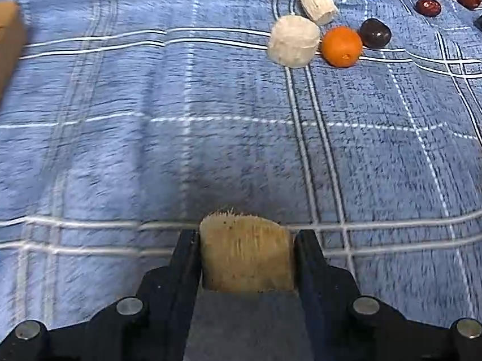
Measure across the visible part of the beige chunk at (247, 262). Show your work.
Actual size ≈ 2.4 cm
Edges: (244, 215), (249, 292)
Apparent size = √((249 - 244)² + (292 - 215)²) = 77 px
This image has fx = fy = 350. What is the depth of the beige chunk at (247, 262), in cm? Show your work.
Distance = focal length × actual size / apparent size = 350 × 2.4 / 77 = 10.9 cm
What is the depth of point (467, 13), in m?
0.346
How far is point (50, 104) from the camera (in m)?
0.207
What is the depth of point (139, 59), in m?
0.235
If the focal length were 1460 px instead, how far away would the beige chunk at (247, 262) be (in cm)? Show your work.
Distance = focal length × actual size / apparent size = 1460 × 2.4 / 77 = 45.5 cm
